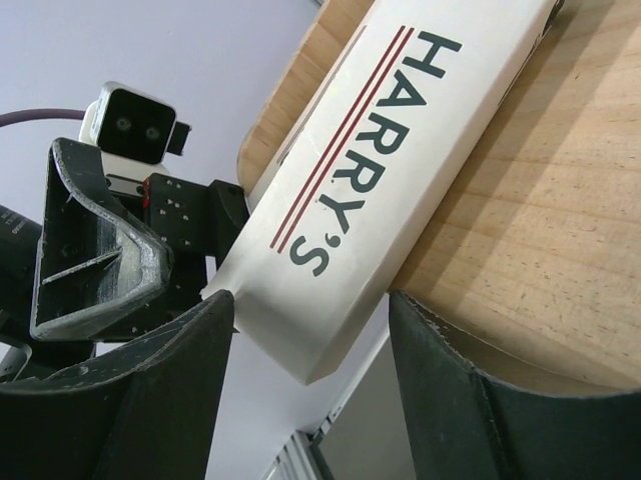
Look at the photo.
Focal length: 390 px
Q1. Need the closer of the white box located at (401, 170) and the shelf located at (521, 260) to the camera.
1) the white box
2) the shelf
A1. 2) the shelf

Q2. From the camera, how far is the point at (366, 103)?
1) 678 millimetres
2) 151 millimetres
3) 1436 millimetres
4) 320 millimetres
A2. 2) 151 millimetres

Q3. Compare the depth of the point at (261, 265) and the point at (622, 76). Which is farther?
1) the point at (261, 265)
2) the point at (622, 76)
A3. 1) the point at (261, 265)

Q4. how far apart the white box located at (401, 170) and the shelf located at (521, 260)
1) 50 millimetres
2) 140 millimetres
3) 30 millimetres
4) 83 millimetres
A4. 1) 50 millimetres

